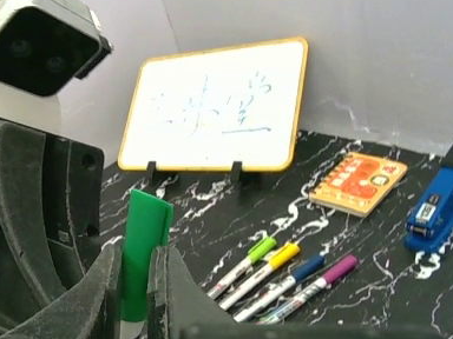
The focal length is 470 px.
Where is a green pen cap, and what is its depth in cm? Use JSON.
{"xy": [266, 245], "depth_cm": 54.0}
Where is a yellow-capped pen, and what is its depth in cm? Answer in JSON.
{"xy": [289, 251], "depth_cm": 52.0}
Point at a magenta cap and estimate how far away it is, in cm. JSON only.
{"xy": [342, 268], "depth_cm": 47.4}
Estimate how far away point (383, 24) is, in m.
0.573
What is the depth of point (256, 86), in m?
0.691
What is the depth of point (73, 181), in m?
0.199
